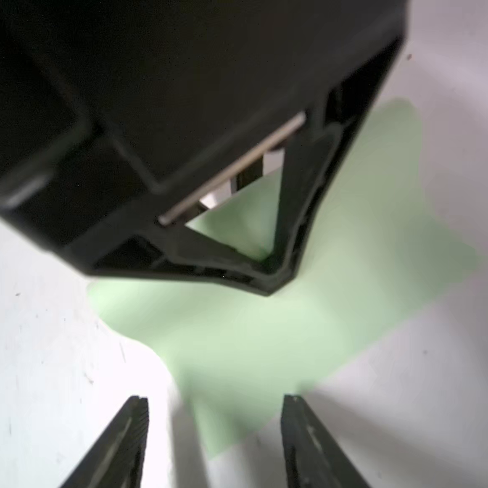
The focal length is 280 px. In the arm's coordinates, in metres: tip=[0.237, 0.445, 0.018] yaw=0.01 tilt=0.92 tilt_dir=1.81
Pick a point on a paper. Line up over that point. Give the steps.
Paper: pixel (283, 323)
Where the gripper would land: (219, 409)
Offset right in the image ~ 0.025 m
Offset up in the image ~ 0.029 m
Image right, in the arm's axes = (cos(yaw), sin(yaw)) = (cos(0.01), sin(0.01)) = (1.000, 0.010)
Image up, in the arm's axes = (-sin(yaw), cos(yaw)) = (-0.010, 1.000)
Move = offset right * image right + offset up * image up = 0.025 * (1.000, 0.010) + 0.029 * (-0.010, 1.000) = (0.025, 0.029) m
Target = tip + move = (0.237, 0.445) + (0.025, 0.029) = (0.262, 0.474) m
Distance to move = sqrt(0.025**2 + 0.029**2) = 0.038 m
Lined up before the move (within 0.02 m)? 0.038 >= 0.02, so no
